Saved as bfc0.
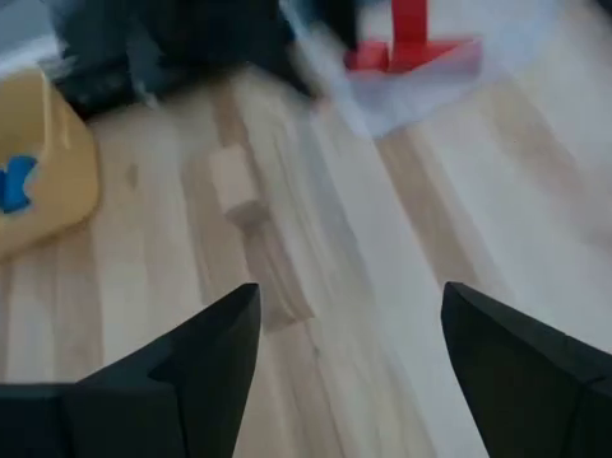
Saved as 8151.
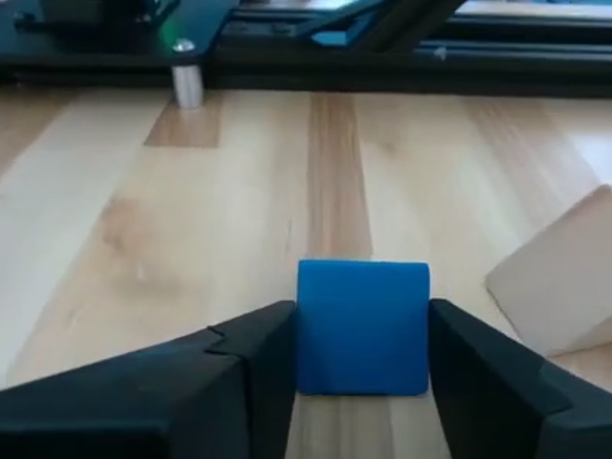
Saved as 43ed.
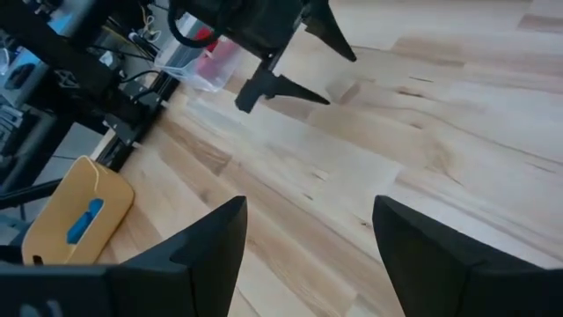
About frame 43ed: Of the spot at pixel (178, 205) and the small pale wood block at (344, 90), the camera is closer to the small pale wood block at (344, 90).
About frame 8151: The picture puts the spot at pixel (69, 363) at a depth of 0.11m.
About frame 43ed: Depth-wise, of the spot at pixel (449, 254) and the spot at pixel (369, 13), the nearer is the spot at pixel (449, 254).
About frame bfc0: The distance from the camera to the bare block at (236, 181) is 0.33m.
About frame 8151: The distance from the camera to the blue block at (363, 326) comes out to 0.11m.
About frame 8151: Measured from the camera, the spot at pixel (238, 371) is 0.06m away.
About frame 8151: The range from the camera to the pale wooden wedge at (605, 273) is 0.11m.
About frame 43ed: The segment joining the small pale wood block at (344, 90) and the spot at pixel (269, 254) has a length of 0.23m.
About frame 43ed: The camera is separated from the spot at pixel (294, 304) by 0.30m.
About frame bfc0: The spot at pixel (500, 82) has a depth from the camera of 0.35m.
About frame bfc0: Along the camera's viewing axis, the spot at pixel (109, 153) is 0.43m out.
